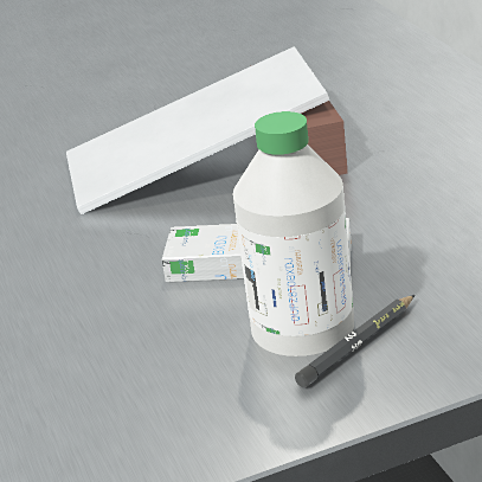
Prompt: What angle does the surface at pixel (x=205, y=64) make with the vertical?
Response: approximately 90 degrees

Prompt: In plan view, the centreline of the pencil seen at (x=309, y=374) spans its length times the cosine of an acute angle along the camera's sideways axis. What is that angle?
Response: approximately 46 degrees

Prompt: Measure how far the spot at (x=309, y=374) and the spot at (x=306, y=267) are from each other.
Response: approximately 0.063 m

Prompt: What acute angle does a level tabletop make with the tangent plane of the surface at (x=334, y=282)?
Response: approximately 90 degrees

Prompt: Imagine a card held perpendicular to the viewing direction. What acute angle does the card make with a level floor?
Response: approximately 60 degrees

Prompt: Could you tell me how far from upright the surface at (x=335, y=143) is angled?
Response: approximately 0 degrees

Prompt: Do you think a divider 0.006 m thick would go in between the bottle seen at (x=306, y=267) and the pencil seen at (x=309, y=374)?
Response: no

